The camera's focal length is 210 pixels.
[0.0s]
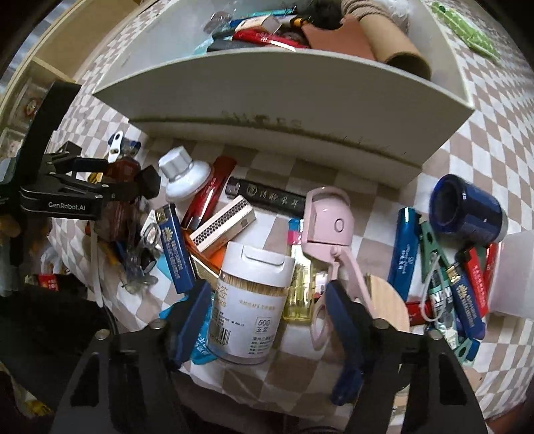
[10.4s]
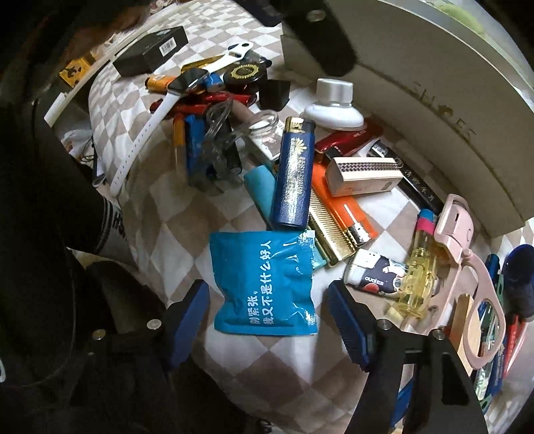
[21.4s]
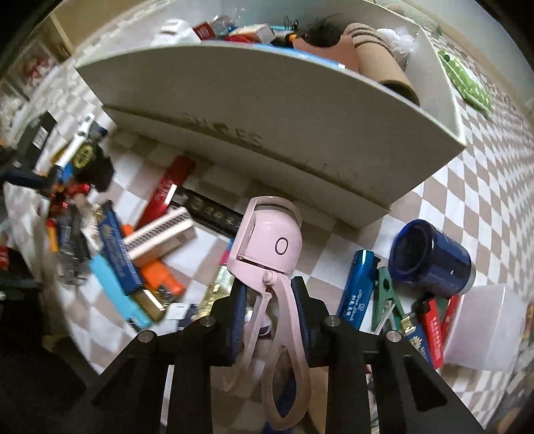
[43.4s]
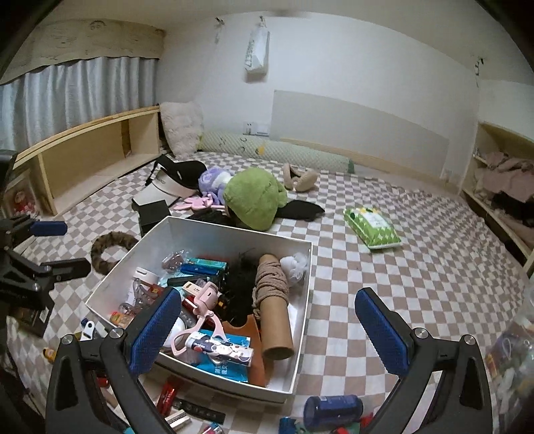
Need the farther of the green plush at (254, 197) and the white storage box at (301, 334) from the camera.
The green plush

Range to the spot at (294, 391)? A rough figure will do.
243 mm

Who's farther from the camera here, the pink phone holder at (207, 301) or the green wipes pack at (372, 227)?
The green wipes pack

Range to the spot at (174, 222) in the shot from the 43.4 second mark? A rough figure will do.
411 mm

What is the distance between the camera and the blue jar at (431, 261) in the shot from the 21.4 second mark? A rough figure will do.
110 mm

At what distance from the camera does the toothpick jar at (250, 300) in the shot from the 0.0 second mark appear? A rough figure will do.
117 mm

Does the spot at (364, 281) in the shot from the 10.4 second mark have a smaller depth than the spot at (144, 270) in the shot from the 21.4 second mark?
Yes

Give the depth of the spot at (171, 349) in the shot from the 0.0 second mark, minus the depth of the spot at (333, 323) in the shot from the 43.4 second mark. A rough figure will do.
-292 mm

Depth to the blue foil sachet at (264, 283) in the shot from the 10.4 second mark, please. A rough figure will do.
116 mm

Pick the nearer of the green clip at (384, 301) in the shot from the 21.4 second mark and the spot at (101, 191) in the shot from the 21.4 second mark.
The green clip at (384, 301) in the shot from the 21.4 second mark

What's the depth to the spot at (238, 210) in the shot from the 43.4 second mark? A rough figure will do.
525 mm

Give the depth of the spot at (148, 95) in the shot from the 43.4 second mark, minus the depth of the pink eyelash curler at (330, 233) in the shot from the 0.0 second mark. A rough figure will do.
896 mm

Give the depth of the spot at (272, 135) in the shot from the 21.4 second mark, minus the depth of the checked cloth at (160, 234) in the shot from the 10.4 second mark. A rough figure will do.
-34 mm

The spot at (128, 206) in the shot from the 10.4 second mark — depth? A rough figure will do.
169 mm

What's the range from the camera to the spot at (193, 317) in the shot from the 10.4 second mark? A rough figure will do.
90 mm

